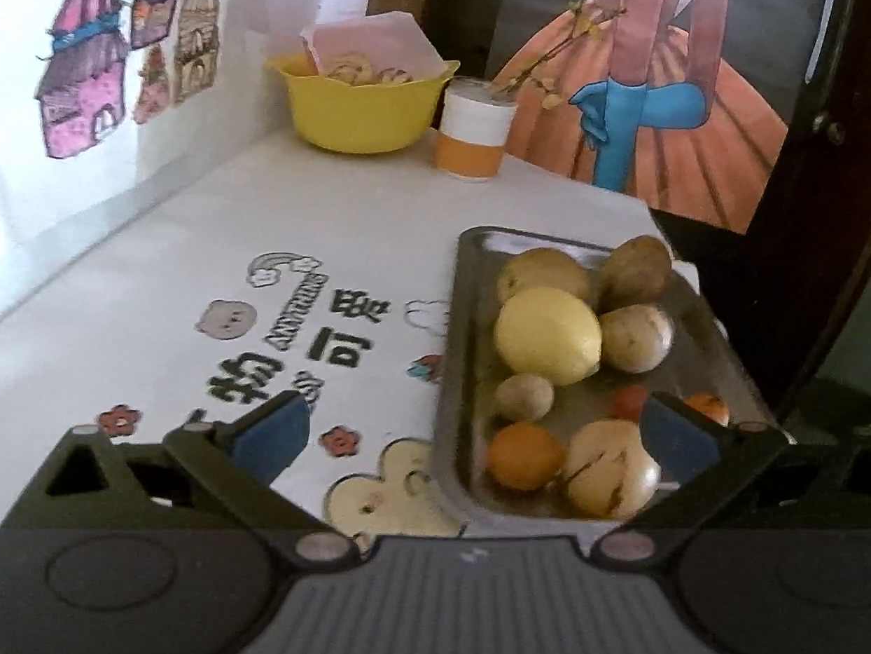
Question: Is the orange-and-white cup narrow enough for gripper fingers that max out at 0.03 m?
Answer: nope

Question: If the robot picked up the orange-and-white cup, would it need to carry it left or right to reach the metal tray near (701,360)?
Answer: right

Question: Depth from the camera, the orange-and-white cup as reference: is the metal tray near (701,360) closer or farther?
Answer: closer

